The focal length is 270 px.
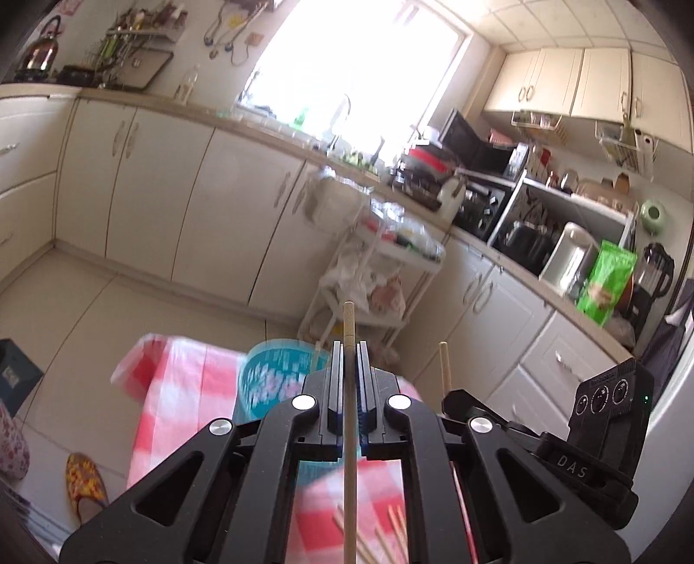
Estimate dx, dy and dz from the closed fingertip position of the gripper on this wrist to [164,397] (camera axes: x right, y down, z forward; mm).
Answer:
(-235, 115, 135)

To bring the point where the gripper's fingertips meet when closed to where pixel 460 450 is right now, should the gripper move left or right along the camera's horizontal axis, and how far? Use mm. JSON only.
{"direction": "right", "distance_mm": 35}

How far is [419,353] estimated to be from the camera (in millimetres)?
1168

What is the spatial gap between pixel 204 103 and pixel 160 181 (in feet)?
2.068

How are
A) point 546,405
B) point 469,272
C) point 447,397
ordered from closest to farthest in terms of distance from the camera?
1. point 447,397
2. point 546,405
3. point 469,272

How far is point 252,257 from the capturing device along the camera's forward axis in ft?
3.417

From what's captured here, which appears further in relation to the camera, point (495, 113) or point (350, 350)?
point (495, 113)

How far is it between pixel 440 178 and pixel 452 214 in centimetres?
20.9

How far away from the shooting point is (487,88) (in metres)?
1.311

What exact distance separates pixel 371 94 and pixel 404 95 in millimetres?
235

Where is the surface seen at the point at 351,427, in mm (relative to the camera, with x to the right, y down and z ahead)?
(3, 64, 105)

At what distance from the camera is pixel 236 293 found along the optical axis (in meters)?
1.101

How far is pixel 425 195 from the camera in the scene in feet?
3.699

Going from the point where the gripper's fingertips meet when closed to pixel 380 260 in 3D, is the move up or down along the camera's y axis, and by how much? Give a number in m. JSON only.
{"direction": "up", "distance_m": 0.110}

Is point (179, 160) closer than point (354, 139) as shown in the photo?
Yes

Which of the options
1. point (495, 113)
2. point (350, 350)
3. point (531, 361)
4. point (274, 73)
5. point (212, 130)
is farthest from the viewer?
point (495, 113)

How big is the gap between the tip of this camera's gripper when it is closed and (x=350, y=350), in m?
0.014

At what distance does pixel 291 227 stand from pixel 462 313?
773 mm

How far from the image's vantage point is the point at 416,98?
141.4 cm

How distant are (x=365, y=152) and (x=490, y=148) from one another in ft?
2.618

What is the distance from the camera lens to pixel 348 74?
1.256 meters

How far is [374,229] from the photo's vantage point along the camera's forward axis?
86.8cm

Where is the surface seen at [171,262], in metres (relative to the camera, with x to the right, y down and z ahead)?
(-0.731, -0.083, 0.955)

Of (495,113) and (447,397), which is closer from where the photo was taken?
(447,397)

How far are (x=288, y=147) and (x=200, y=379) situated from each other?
83.1 centimetres

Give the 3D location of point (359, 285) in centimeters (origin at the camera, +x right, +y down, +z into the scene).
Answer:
(5.1, 1.2, 93.5)

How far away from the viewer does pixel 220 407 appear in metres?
0.308
